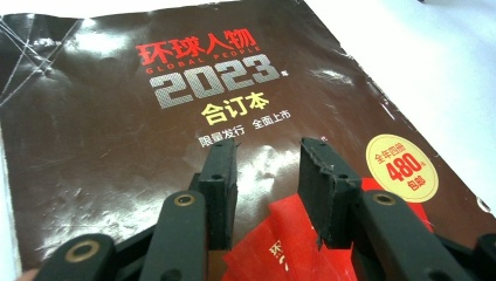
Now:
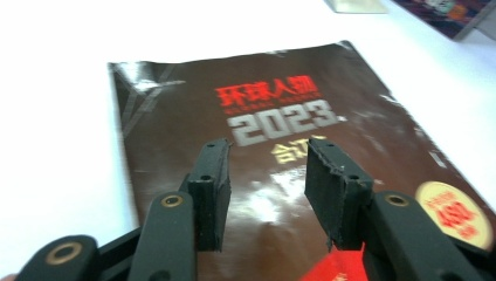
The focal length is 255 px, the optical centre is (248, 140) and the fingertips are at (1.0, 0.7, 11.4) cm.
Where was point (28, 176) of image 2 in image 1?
out of view
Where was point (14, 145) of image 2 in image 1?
out of view
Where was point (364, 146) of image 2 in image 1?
[309, 102]
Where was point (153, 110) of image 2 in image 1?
[50, 72]
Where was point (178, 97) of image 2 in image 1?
[86, 57]
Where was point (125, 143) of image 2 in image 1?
[2, 112]
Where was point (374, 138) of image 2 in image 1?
[321, 93]
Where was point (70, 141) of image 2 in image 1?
out of view
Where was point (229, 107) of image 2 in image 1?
[151, 65]
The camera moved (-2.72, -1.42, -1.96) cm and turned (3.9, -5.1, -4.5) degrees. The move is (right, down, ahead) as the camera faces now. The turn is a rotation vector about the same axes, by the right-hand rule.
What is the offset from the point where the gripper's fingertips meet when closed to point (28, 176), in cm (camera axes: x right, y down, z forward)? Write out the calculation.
Match in image 1: out of view, so can't triangulate
Depth ≈ 12.8 cm
Right of the camera ≈ -11.2 cm
Down from the camera ≈ 1.8 cm
From the fingertips = (right, down, depth) − fingertips = (-11.2, 1.8, 12.8) − (1.0, 0.7, 11.4) = (-12.2, 1.1, 1.4) cm
Between the fingers? no
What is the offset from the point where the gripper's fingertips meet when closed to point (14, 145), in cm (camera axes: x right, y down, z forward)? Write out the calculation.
Match in image 1: out of view, so can't triangulate
Depth ≈ 13.5 cm
Right of the camera = (x − centre x) × depth ÷ focal length = (14 − 248) × 13.5 ÷ 255 = -12.4 cm
Down from the camera = (y − centre y) × depth ÷ focal length = (145 − 140) × 13.5 ÷ 255 = 0.3 cm
From the fingertips = (right, down, depth) − fingertips = (-12.4, 0.3, 13.5) − (1.0, 0.7, 11.4) = (-13.4, -0.4, 2.1) cm
Between the fingers? no
